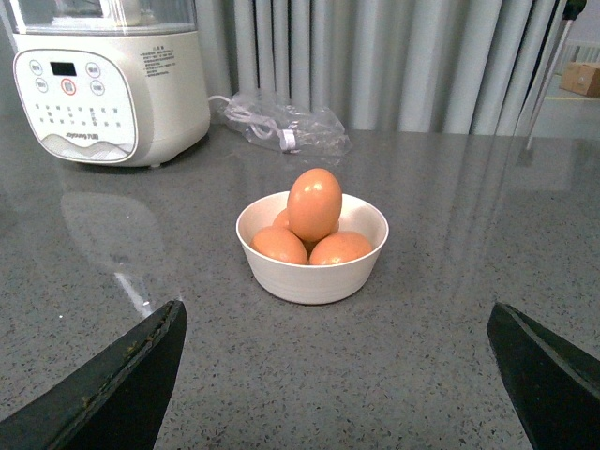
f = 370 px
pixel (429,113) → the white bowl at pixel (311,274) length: 0.537 m
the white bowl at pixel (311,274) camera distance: 0.248 m
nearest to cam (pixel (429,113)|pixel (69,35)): pixel (69,35)
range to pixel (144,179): 0.477 m
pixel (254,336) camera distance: 0.253 m
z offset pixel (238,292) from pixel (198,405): 0.082 m
